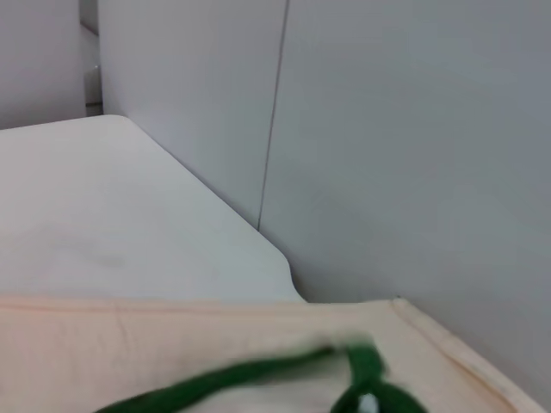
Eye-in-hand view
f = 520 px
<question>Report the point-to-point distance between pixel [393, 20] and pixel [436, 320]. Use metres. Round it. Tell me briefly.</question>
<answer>Taking depth into account, pixel [393, 20] and pixel [436, 320] are 0.22 m apart.</answer>
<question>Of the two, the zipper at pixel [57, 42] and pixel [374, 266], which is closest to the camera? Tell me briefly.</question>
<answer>No zipper in view, so I can't say.</answer>
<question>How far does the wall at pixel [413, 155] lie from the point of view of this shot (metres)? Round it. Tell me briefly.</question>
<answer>Measured from the camera, the wall at pixel [413, 155] is 0.37 m away.</answer>
